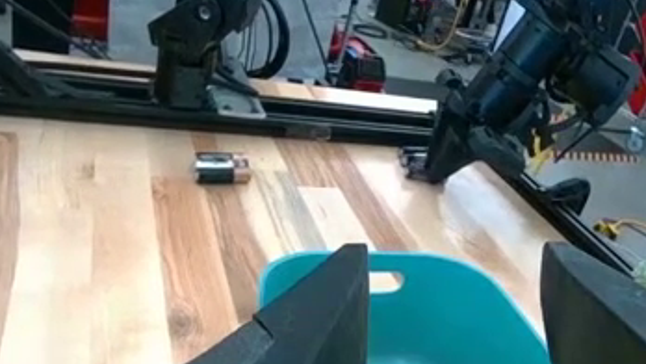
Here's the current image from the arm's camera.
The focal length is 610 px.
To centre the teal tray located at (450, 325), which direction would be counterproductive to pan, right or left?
left
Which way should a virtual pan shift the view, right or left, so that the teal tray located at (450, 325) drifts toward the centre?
right
